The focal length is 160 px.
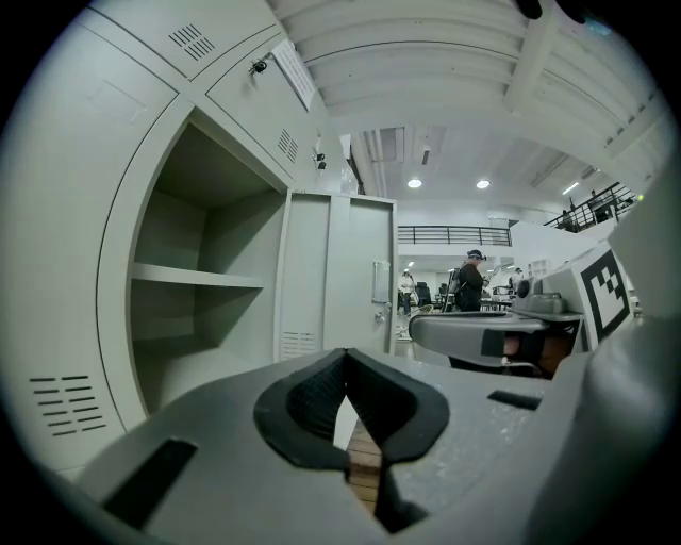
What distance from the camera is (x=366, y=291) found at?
0.347 m

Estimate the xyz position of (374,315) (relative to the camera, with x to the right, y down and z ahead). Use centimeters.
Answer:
(7.1, 9.8, 34.2)

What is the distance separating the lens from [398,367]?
0.246 ft

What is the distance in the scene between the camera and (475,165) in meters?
3.677

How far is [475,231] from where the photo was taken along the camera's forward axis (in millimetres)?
5399

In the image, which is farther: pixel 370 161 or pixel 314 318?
pixel 370 161

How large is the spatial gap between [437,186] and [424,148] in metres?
2.011

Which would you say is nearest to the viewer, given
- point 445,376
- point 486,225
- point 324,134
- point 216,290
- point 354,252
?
point 445,376

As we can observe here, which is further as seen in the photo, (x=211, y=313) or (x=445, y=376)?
(x=211, y=313)

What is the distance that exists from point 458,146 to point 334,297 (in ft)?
18.829

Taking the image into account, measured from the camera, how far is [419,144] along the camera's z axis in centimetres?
360.4

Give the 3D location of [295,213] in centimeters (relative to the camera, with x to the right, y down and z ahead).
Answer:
(-10.7, -13.3, 35.2)

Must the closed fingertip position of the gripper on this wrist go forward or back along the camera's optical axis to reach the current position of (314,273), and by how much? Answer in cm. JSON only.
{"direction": "forward", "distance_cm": 23.0}

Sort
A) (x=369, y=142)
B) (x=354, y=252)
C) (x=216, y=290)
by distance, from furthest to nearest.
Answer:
(x=369, y=142), (x=216, y=290), (x=354, y=252)

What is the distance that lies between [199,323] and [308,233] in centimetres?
48.6

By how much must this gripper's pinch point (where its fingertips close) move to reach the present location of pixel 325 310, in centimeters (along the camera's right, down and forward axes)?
(-4.2, 2.8, 21.5)

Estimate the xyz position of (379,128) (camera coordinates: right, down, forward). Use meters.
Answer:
(0.352, -1.339, 1.193)

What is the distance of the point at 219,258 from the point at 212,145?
12.78 inches

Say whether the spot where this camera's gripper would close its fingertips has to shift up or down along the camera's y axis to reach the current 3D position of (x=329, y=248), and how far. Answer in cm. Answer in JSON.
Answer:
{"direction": "up", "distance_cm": 10.1}

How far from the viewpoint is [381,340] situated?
33.8 centimetres

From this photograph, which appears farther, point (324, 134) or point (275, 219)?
point (324, 134)

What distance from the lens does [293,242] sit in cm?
34.7

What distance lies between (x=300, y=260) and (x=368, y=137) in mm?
4931

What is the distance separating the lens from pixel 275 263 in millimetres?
341

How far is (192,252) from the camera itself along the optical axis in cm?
43.8

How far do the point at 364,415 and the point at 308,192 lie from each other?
387 mm

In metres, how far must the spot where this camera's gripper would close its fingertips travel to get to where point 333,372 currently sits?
0.028
